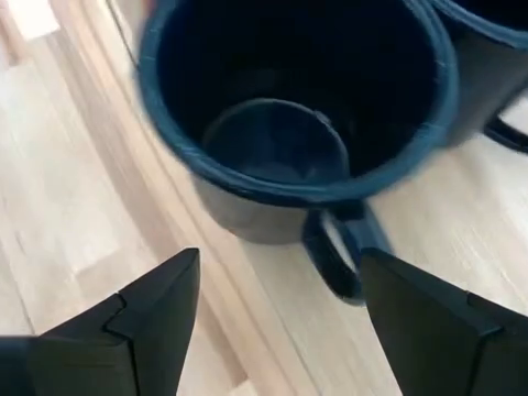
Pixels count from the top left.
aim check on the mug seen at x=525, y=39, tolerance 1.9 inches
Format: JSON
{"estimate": false}
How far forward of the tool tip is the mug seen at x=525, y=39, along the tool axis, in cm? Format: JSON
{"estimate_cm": 4.2}
